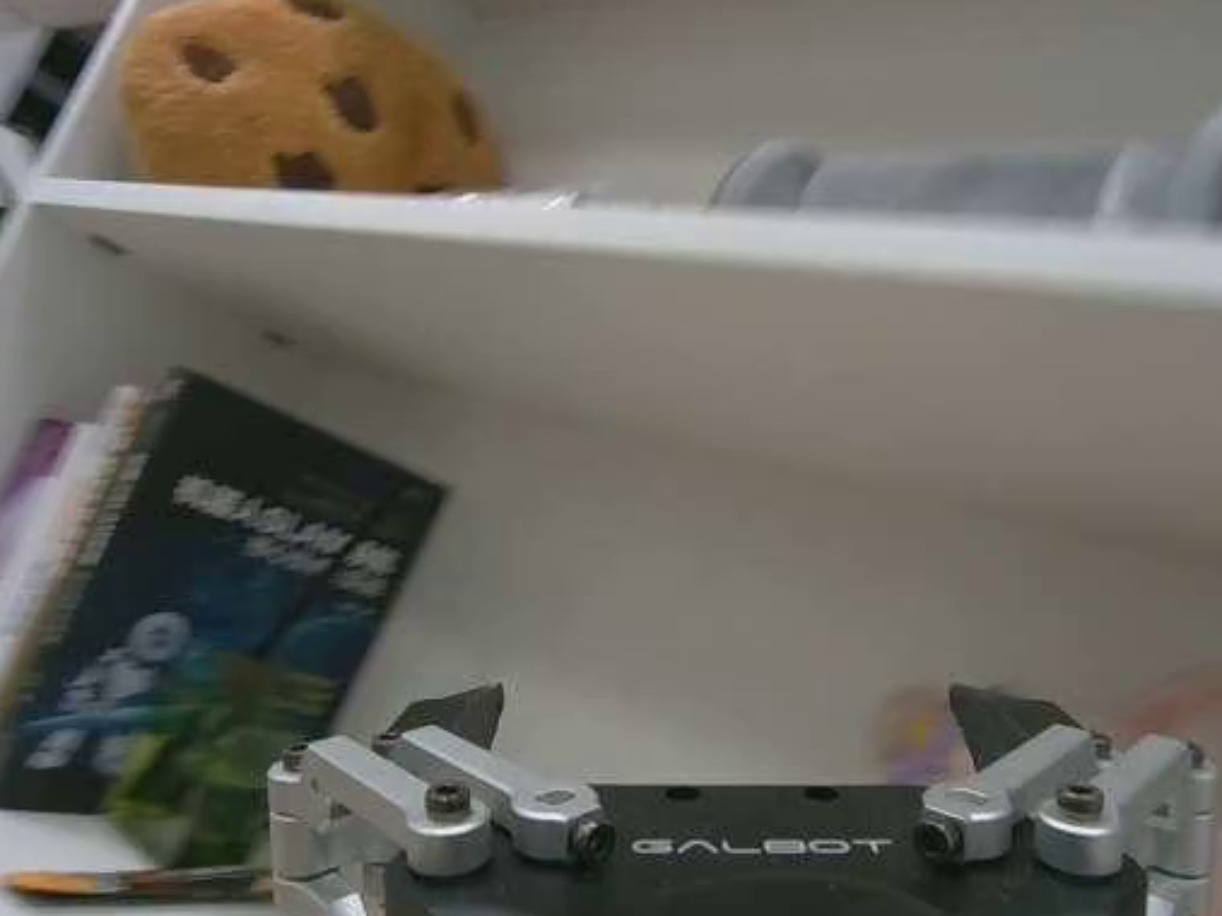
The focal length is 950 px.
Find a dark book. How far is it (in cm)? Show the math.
Location: (225, 601)
Opposite edges: (111, 817), (307, 425)
Apparent size = √((307 − 111)² + (817 − 425)²) = 438 px
Real size ≈ 25.4 cm
Distance from the camera = focal length × real size / apparent size = 950 × 25.4 / 438 = 55.1 cm
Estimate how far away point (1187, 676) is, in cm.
39.5
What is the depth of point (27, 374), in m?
0.616
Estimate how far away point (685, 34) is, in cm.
70.0
